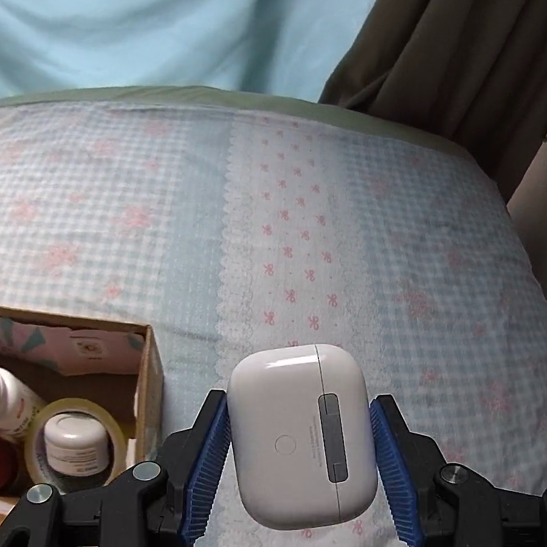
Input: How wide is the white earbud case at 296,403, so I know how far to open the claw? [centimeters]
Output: 4.1 centimetres.
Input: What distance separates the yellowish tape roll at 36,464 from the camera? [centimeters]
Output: 23.1 centimetres.
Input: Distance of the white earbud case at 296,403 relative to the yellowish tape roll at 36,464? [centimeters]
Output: 27.0 centimetres.
